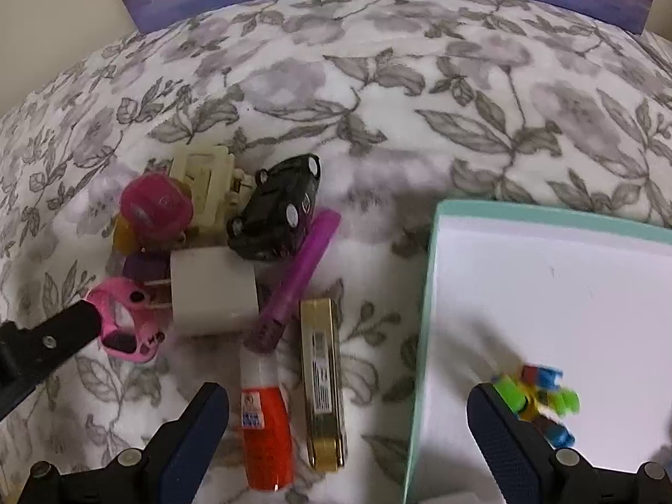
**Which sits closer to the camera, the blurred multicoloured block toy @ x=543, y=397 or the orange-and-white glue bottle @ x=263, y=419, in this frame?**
The blurred multicoloured block toy.

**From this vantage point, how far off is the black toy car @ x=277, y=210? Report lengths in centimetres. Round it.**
15 cm.

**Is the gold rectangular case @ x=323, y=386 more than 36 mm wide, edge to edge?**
No.

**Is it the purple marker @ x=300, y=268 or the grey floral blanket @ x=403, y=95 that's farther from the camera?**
The grey floral blanket.

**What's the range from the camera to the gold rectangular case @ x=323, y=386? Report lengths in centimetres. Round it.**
15 cm.

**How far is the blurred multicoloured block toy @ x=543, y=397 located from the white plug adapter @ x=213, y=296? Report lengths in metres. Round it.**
0.15 m.

